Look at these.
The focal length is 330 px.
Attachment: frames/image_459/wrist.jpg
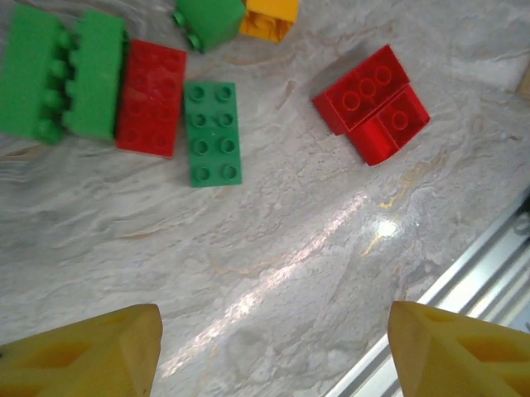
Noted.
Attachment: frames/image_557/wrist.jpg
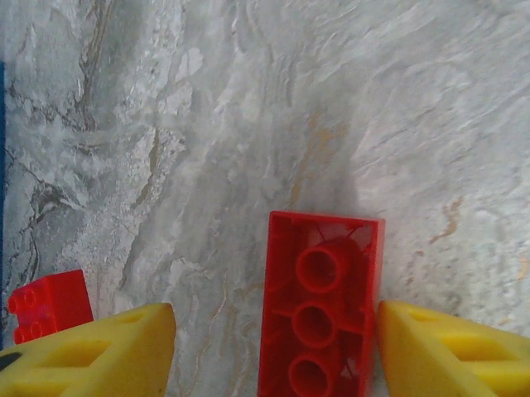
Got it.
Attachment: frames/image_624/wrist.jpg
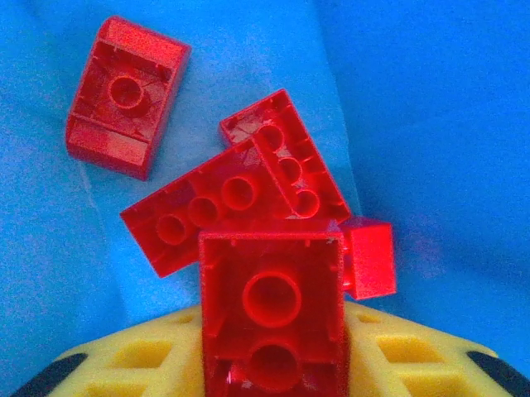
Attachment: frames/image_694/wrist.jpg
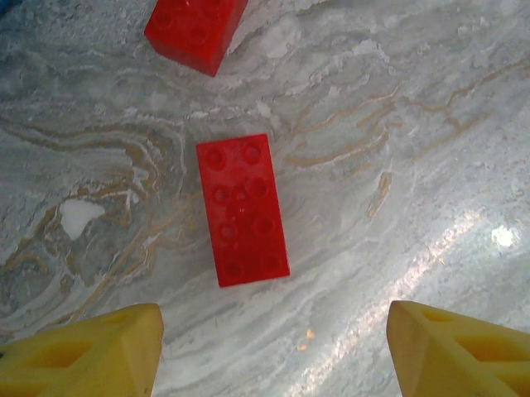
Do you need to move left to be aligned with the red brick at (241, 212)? Yes
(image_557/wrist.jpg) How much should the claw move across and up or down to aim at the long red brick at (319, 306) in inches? 0.5 inches right; 0.1 inches up
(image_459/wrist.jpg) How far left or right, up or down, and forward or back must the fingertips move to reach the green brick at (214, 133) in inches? 1.4 inches left; 0.9 inches up; 5.0 inches forward
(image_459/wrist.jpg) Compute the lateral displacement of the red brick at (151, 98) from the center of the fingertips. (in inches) 2.8 inches left
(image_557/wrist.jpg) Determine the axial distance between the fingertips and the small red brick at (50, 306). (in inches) 1.8 inches
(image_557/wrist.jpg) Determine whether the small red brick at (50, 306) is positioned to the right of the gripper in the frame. No
